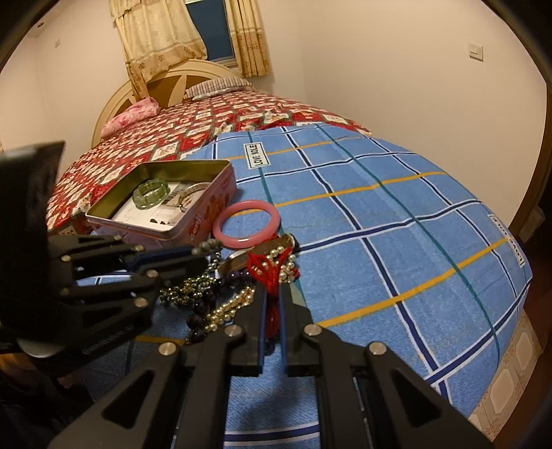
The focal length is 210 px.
Find the depth of the point at [305, 150].
1) 782 mm 2) 358 mm
2)
Which object has the greater depth, the point at [241, 304] or the point at [273, 285]?
1) the point at [273, 285] 2) the point at [241, 304]
2)
I need to know: is the point at [340, 389] nearer the camera than the point at [99, 210] is?
1) No 2) Yes
2)
From the camera, how far is the point at [404, 110]?
1) 976 mm 2) 524 mm
1)
